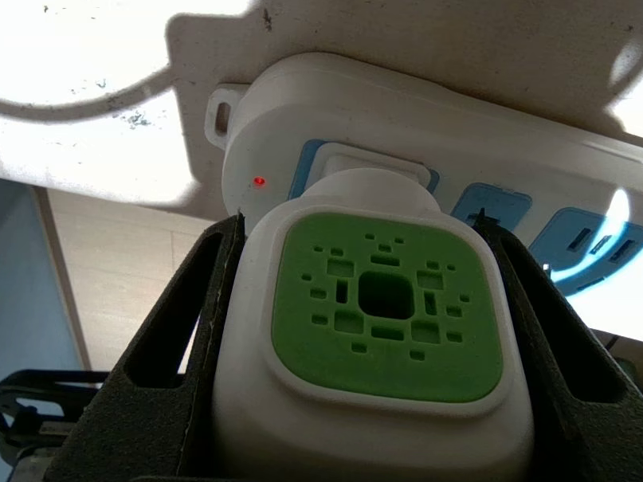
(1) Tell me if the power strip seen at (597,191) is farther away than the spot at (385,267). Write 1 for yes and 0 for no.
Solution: 1
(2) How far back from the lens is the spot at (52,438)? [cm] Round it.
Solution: Approximately 36 cm.
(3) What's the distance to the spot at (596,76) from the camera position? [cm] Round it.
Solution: Approximately 13 cm.
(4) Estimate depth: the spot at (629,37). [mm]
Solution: Approximately 122 mm.
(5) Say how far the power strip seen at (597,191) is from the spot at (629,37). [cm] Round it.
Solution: Approximately 4 cm.
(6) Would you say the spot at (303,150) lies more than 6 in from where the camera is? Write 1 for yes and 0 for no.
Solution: 0
